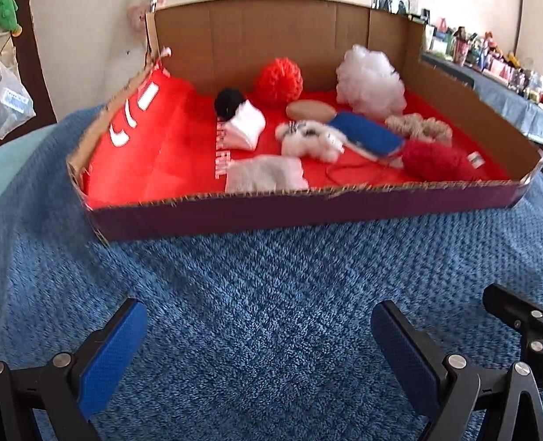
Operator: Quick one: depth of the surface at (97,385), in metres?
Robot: about 0.058 meters
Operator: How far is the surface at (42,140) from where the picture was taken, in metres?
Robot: about 0.297 meters
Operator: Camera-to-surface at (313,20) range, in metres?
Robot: about 0.280 meters
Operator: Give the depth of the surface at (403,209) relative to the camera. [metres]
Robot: about 0.163 meters
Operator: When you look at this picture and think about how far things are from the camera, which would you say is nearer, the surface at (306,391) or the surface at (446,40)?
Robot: the surface at (306,391)
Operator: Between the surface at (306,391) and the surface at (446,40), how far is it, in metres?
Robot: about 1.692 meters
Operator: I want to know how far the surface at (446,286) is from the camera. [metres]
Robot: about 0.142 meters
